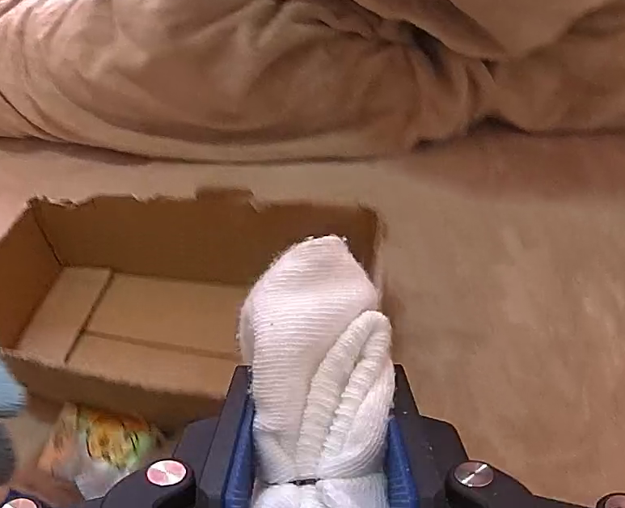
Input: Depth estimate for the box at 57,270, please. Answer in cm.
Output: 35.3 cm.
Input: From this vantage point, how far off is point 422,342? Answer in cm.
Output: 27.8 cm.
Input: What's the camera depth reading for the yellow patterned packet at 106,434? Answer in cm.
Output: 23.5 cm.
Input: Let me know the depth of point 106,381. Answer in cm.
Output: 20.8 cm.
Input: Please tell me the depth of point 409,316 as seen from the camera. Answer in cm.
Output: 29.2 cm.
Input: In terms of distance to the camera, which is greater: point 529,477 or point 375,198?
Output: Point 375,198.
